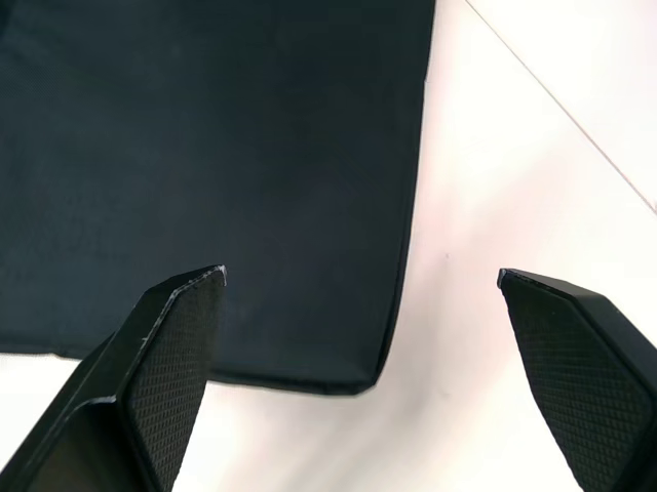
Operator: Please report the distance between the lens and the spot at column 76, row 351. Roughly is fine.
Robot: The spot at column 76, row 351 sits about 17 centimeters away.
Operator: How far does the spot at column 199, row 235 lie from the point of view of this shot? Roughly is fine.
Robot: Estimated at 19 centimeters.
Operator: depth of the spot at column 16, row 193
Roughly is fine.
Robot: The depth is 18 centimeters.
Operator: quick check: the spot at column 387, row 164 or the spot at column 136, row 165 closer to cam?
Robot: The closer one is the spot at column 136, row 165.
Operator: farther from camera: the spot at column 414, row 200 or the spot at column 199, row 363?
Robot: the spot at column 414, row 200
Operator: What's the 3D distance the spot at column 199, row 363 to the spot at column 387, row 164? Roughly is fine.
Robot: Roughly 17 centimeters.
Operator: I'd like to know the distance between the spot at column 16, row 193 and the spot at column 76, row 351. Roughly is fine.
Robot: Best guess: 8 centimeters.
